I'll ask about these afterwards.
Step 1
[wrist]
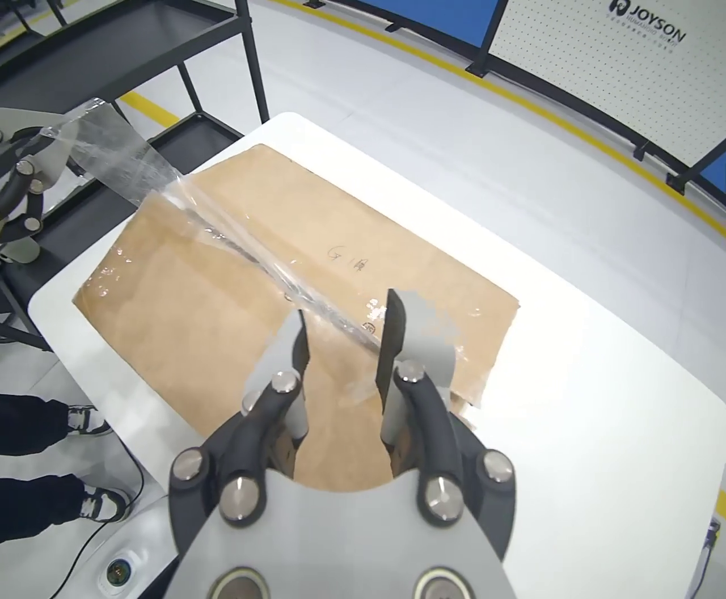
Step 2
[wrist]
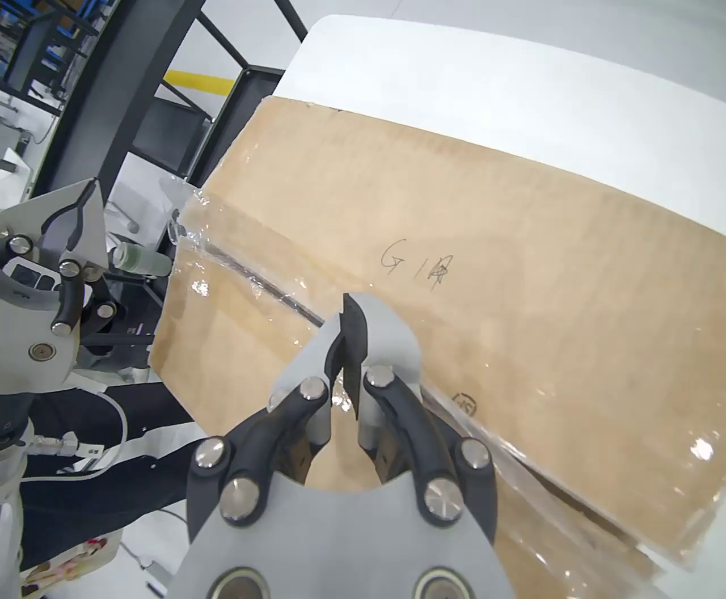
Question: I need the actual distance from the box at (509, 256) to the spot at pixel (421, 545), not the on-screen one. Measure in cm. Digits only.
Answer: 11.4

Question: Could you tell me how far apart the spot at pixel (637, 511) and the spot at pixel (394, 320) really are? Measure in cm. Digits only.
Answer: 10.7

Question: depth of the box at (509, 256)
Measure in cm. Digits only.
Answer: 12.2

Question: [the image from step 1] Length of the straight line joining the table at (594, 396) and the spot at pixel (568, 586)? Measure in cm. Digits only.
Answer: 23.4

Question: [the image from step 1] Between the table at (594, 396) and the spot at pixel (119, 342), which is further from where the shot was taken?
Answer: table at (594, 396)

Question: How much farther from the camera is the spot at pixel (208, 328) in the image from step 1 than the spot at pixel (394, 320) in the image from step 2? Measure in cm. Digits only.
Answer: 10.6

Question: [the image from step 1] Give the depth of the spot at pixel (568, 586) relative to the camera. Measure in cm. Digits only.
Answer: 28.5

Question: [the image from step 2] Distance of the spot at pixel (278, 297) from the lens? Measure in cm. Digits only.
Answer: 16.2

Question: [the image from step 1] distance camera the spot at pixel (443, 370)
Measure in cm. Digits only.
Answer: 9.3

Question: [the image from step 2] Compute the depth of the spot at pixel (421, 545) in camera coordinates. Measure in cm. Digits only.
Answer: 5.0

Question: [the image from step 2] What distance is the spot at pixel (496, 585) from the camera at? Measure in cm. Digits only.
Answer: 4.4

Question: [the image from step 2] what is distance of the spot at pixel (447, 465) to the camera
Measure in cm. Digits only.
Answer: 6.2

